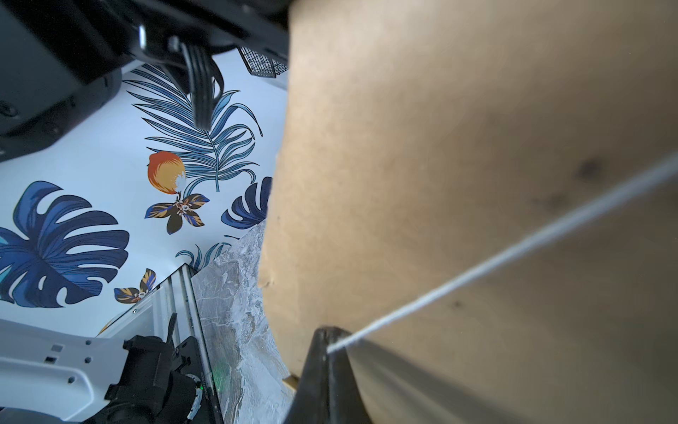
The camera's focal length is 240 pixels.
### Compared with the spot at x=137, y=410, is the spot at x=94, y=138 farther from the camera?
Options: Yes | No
Yes

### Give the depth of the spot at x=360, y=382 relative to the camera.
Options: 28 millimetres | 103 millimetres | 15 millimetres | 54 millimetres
103 millimetres

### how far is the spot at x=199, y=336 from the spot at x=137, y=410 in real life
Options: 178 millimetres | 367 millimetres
178 millimetres

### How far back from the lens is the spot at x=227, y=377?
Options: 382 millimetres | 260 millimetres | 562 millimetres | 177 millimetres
382 millimetres

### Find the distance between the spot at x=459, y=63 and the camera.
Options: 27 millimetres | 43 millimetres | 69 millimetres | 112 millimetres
43 millimetres

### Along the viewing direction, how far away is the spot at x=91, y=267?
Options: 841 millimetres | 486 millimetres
486 millimetres

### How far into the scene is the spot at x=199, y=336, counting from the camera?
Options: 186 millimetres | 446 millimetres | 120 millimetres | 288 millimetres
446 millimetres

